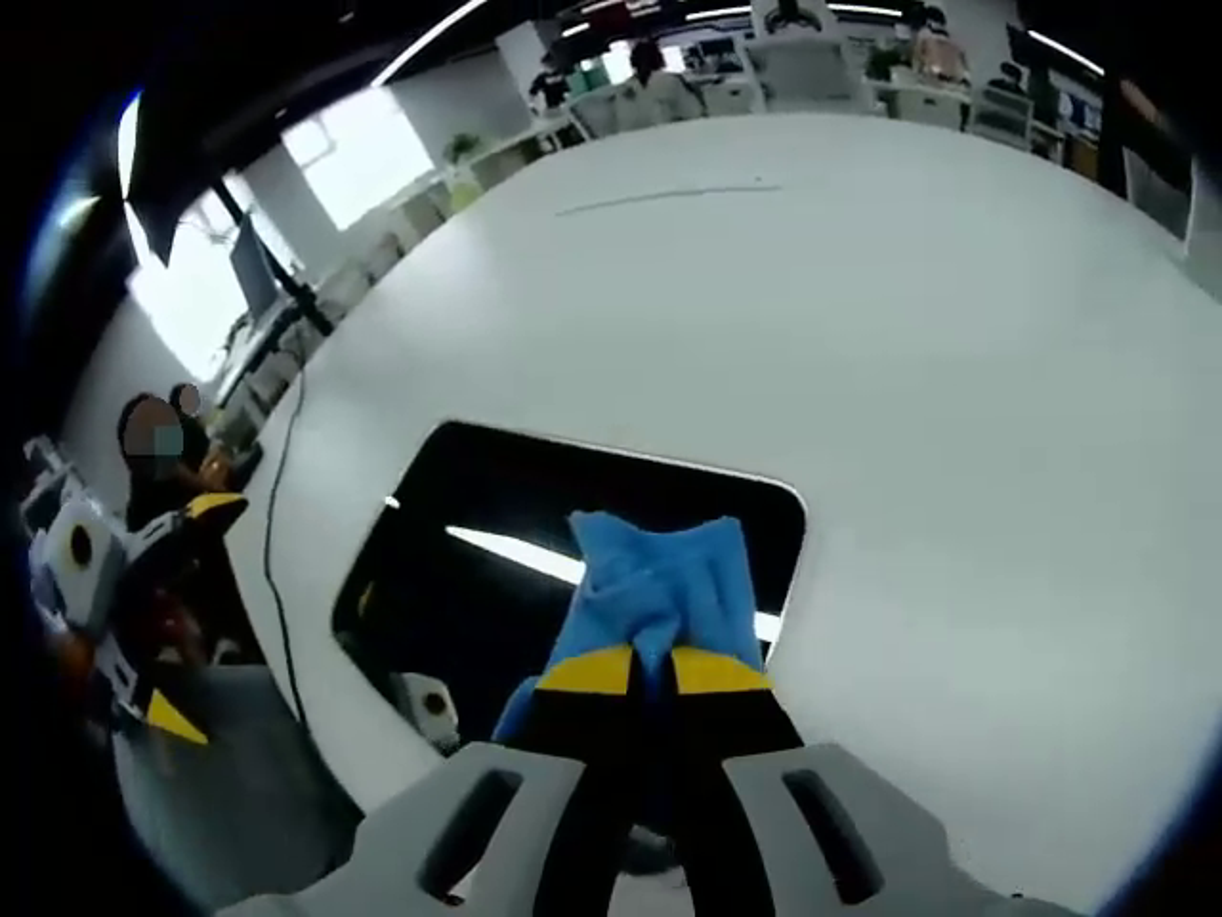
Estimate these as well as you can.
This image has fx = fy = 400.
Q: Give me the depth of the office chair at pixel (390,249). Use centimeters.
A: 358.5 cm
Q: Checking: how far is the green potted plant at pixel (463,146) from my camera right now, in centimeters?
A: 293.3 cm
